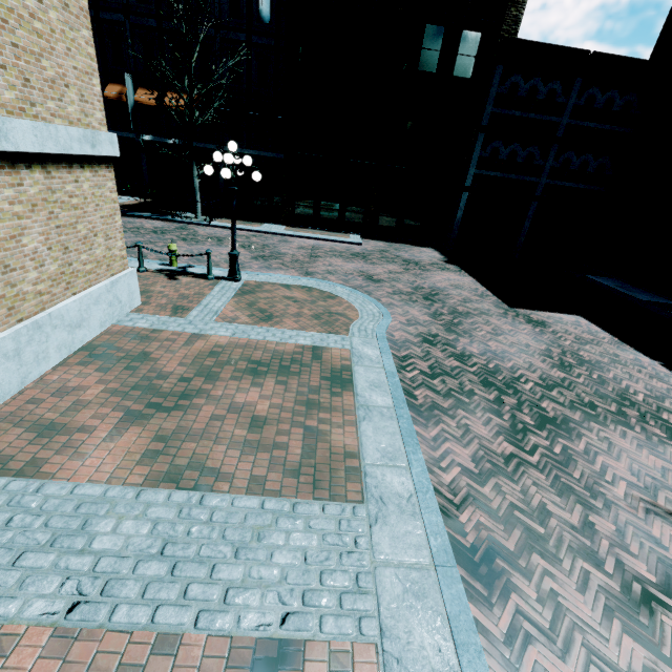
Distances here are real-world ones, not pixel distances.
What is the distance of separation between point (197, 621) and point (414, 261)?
50.5ft

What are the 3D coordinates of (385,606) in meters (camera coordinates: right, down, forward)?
(0.45, 2.43, 3.02)

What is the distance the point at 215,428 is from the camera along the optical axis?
15.5 ft

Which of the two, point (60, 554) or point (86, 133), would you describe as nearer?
point (60, 554)

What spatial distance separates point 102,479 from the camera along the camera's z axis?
3820mm

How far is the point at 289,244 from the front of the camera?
53.3 ft

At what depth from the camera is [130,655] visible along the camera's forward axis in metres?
2.55

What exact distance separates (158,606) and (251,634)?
2.71ft

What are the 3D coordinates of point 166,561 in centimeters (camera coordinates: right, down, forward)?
(-158, 210, 313)

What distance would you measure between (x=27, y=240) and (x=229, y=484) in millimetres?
4624

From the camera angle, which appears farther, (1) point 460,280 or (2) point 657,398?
(1) point 460,280

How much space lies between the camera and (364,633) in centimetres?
283

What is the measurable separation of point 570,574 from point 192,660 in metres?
3.78

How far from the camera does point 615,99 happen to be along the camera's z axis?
16797 millimetres

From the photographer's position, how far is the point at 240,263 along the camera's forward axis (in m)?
12.4

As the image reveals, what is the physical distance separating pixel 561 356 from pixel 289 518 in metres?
8.10

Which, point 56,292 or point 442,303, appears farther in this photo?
point 442,303

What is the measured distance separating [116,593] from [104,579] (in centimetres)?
19

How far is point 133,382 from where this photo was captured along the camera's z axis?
5.40 m

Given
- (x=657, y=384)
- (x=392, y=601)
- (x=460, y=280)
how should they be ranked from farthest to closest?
(x=460, y=280) → (x=657, y=384) → (x=392, y=601)

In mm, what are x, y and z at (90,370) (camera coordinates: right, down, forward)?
(-4047, 563, 5547)

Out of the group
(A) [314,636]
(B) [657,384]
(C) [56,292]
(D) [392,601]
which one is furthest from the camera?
(B) [657,384]

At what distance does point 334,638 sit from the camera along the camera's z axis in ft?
9.09
